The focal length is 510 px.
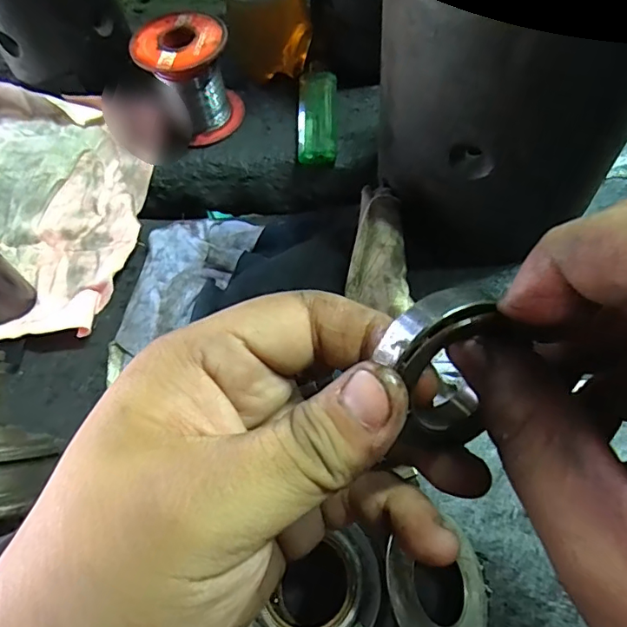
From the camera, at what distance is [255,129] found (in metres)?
0.320

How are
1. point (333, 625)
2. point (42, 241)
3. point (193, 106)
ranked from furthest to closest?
point (193, 106) > point (42, 241) > point (333, 625)

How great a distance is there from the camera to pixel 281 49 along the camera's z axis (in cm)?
31.5

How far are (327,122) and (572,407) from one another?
0.247 metres

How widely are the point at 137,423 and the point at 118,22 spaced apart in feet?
0.972

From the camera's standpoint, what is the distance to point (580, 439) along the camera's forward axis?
0.099 meters

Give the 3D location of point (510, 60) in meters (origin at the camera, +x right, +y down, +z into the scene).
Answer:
(0.062, -0.080, 0.161)

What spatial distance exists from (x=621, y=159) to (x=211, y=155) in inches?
9.22

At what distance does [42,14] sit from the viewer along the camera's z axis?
277 mm

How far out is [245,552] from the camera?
100 millimetres

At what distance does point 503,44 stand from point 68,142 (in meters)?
0.251

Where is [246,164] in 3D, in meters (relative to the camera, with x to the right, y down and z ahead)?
(-0.041, -0.090, 0.309)

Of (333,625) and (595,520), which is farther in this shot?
(333,625)

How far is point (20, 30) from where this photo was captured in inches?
11.22

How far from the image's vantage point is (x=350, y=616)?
0.167 meters

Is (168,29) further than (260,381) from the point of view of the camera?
Yes

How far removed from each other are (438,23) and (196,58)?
0.154 meters

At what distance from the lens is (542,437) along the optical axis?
10.2cm

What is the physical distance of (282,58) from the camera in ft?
1.055

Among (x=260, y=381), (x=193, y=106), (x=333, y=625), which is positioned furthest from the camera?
(x=193, y=106)

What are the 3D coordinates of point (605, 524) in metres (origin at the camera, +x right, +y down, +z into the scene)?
(0.052, 0.038, 0.092)

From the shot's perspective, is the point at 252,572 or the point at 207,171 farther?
the point at 207,171

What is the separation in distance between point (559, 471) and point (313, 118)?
25.5 cm
